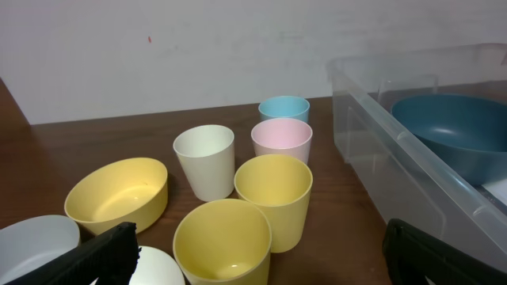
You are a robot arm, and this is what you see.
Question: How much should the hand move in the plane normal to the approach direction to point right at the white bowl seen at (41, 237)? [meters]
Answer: To center the white bowl seen at (41, 237) on the tool axis, the gripper moves 0.24 meters left and 0.15 meters down.

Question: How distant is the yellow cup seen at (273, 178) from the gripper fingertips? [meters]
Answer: About 0.20 meters from the yellow cup seen at (273, 178).

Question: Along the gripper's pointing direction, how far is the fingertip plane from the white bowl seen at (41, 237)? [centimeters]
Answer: 14 centimeters from the fingertips.

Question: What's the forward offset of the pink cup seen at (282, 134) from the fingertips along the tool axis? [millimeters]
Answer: Still 254 millimeters.

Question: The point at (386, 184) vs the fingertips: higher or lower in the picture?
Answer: The point at (386, 184) is higher in the picture.

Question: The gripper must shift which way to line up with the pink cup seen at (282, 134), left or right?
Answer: Right, judging by the image.

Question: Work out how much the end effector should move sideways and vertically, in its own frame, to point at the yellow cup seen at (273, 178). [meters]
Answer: In gripper coordinates, pointing the fingers straight at the yellow cup seen at (273, 178) calls for a shift of 0.02 meters right and 0.09 meters down.

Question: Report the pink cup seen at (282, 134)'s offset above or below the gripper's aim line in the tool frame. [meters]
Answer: The TCP, moving up or down in the tool frame to center on the pink cup seen at (282, 134), needs to go 0.07 meters down.

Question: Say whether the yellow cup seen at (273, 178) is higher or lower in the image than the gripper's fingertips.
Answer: The yellow cup seen at (273, 178) is higher in the image.

